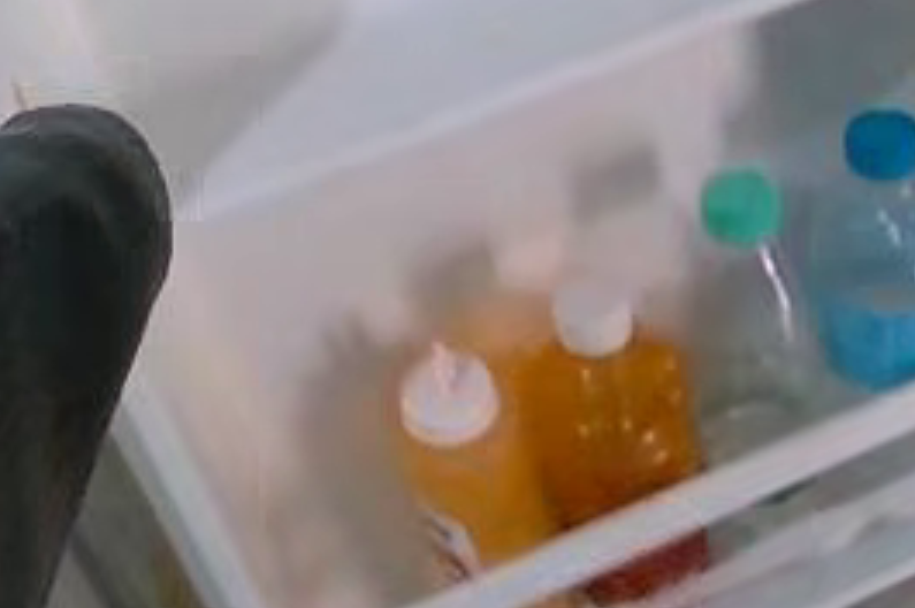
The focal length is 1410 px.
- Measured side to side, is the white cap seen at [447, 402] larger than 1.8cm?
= Yes.
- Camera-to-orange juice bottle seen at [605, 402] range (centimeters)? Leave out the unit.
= 57.7
